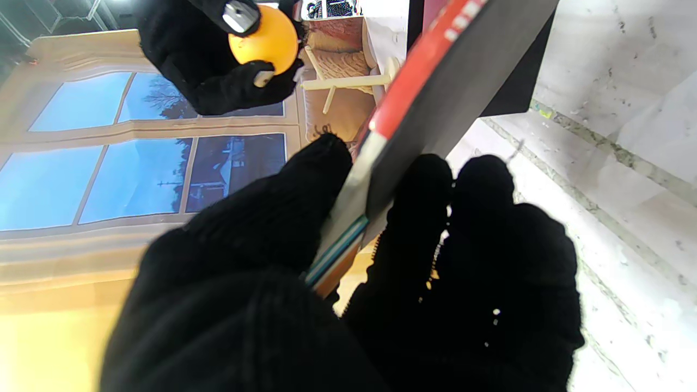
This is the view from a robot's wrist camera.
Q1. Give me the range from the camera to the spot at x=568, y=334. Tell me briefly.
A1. Close to 8.8 centimeters.

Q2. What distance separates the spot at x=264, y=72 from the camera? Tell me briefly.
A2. 17.0 centimeters, roughly.

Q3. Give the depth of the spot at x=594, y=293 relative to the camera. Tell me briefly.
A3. Around 22.0 centimeters.

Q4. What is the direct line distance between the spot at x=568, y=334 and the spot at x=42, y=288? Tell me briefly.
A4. About 72.5 centimeters apart.

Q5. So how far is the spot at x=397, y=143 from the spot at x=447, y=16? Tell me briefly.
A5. 3.3 centimeters or so.

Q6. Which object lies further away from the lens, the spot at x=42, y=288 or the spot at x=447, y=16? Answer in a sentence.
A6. The spot at x=42, y=288 is the farther one.

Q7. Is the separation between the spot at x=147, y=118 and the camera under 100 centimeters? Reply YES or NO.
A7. YES

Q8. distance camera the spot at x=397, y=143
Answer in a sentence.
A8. I'd say 8.4 centimeters.

